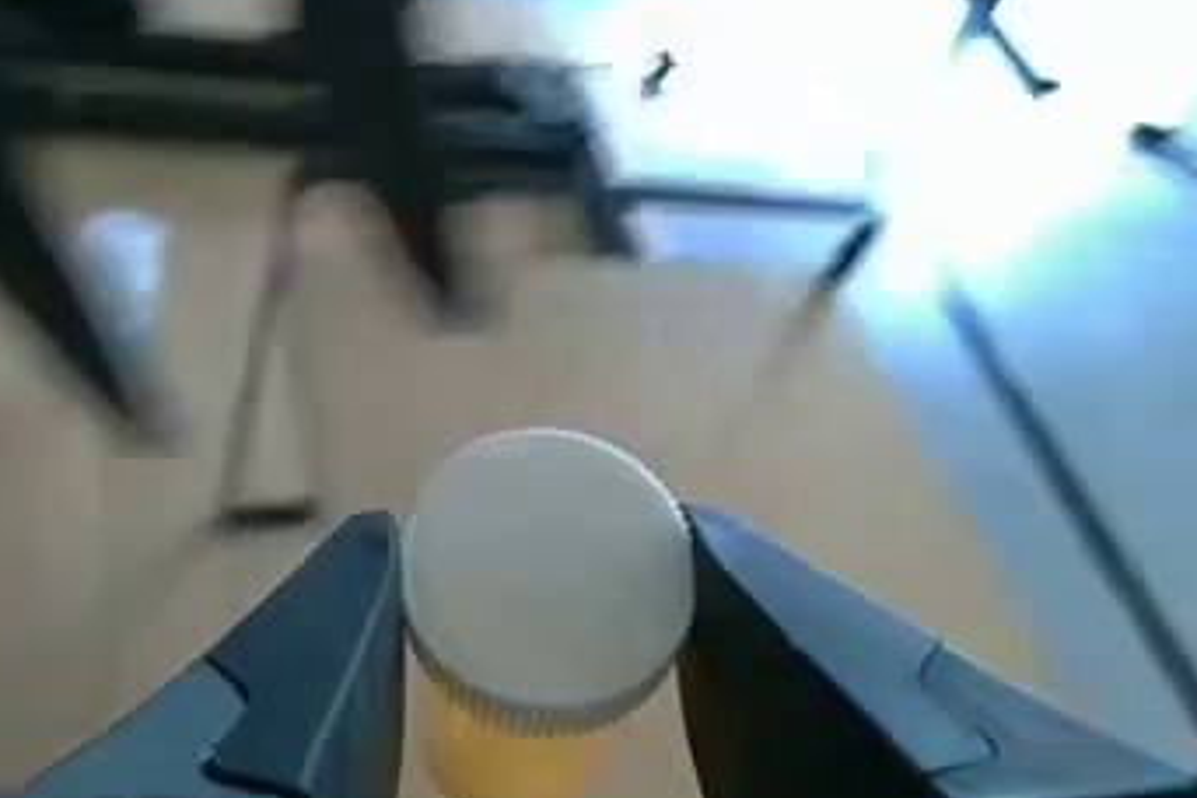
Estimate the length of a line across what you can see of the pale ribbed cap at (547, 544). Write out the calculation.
Real size: about 2.5 cm
Edges: (547, 432), (547, 729)
Apparent size = 729 - 432 = 297 px
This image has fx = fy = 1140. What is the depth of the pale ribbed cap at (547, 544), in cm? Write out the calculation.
Distance = focal length * real size / apparent size = 1140 * 2.5 / 297 = 9.6 cm
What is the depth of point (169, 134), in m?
0.573
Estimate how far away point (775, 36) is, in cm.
256.5
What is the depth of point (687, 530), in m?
0.098
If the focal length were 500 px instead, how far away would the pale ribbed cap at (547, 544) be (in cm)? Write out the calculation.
Distance = focal length * real size / apparent size = 500 * 2.5 / 297 = 4.2 cm
